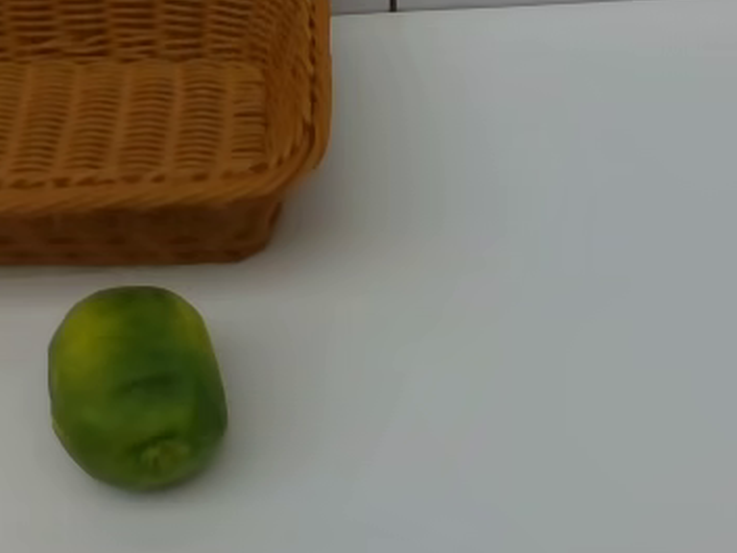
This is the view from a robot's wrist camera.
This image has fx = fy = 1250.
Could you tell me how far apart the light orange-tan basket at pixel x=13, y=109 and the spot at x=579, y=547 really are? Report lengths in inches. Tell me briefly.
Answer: Straight line: 13.5 inches.
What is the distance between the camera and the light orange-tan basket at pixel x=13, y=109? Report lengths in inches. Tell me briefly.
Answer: Looks like 23.7 inches.
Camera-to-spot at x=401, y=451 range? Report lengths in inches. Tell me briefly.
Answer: 18.2 inches.
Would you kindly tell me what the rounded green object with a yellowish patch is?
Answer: It looks like a lime.
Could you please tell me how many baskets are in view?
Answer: There is one basket in view.
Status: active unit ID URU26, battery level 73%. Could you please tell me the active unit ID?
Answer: It is URU26.
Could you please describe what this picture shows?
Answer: A green fruit sits on a plain white surface, in front of a brown woven container that is partly in view.
